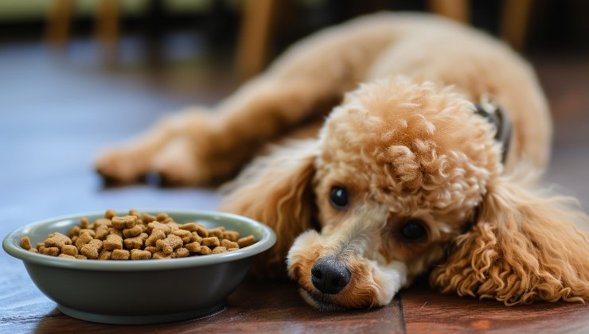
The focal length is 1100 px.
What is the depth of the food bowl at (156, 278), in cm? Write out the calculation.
Endpoints: (3, 249), (275, 242)
True size ≈ 16.3 cm
Size in pixels = sqrt((275 - 3)^2 + (249 - 242)^2) = 272 px
Depth = focal length * true size / size in pixels = 1100 * 16.3 / 272 = 65.9 cm
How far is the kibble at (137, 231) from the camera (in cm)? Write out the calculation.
Endpoints: (22, 238), (256, 238)
True size ≈ 14.7 cm
Size in pixels = 256 - 22 = 234 px
Depth = focal length * true size / size in pixels = 1100 * 14.7 / 234 = 69.1 cm
